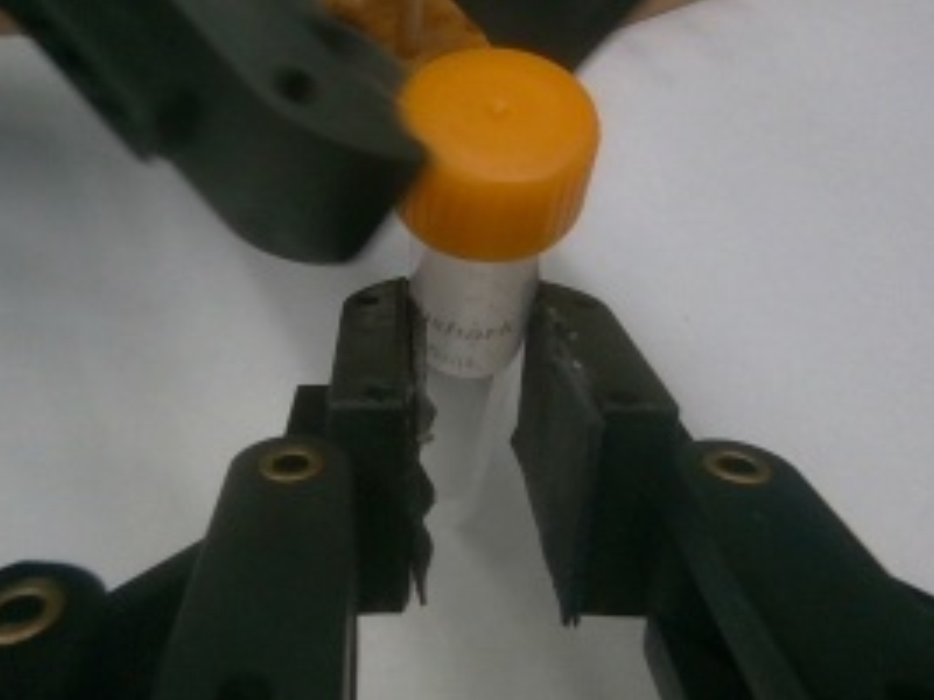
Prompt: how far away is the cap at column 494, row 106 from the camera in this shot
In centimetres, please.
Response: roughly 8.1 centimetres

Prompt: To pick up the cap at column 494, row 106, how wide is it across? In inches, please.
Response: roughly 0.7 inches

